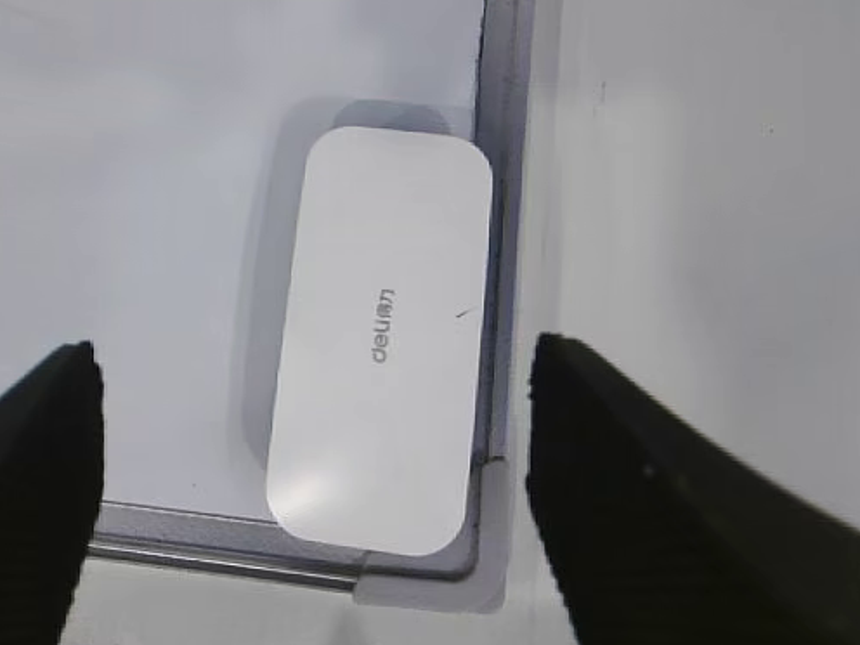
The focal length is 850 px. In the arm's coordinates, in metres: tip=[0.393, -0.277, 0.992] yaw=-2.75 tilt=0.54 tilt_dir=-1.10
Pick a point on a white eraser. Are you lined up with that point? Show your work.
White eraser: pixel (380, 335)
Spot straight below the gripper: (324, 351)
Gap right in the image ~ 0.017 m
Gap up in the image ~ 0.005 m
Image right, in the arm's axes = (cos(yaw), sin(yaw)) = (cos(-2.75), sin(-2.75)) = (-0.924, -0.382)
Image up, in the arm's axes = (-sin(yaw), cos(yaw)) = (0.382, -0.924)
Move = gap right * image right + gap up * image up = 0.017 * (-0.924, -0.382) + 0.005 * (0.382, -0.924) = (-0.014, -0.011) m
Goal = tip + move = (0.393, -0.277) + (-0.014, -0.011) = (0.379, -0.288) m
Length of the move = sqrt((-0.014)**2 + (-0.011)**2) = 0.018 m
Lined up (within 0.02 m)? 0.018 < 0.02, so yes
